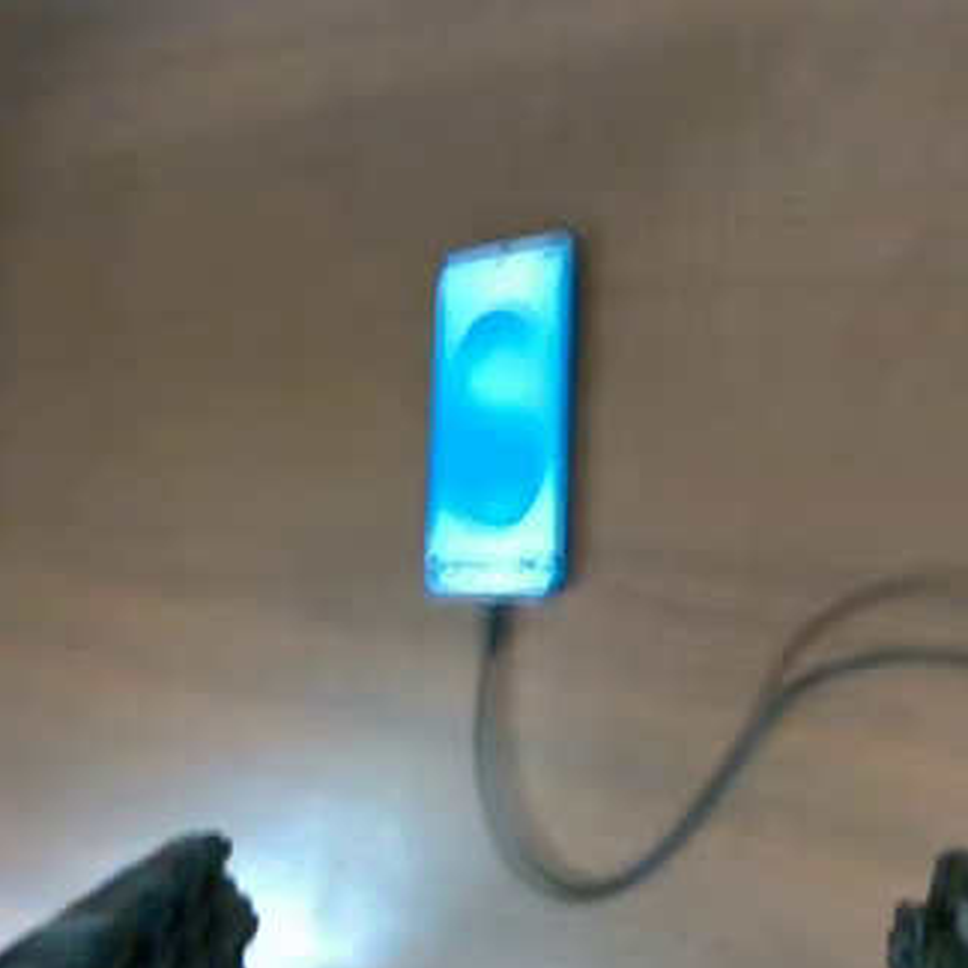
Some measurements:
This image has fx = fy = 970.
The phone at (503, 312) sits 37.8 cm from the gripper's fingertips.
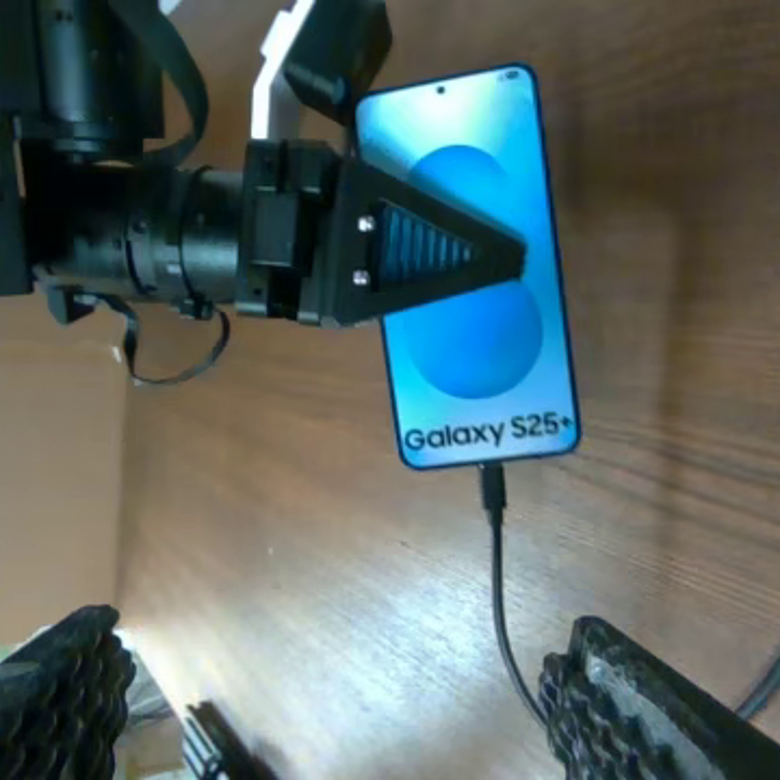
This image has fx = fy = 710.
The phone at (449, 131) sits 23.8 cm from the gripper's fingertips.
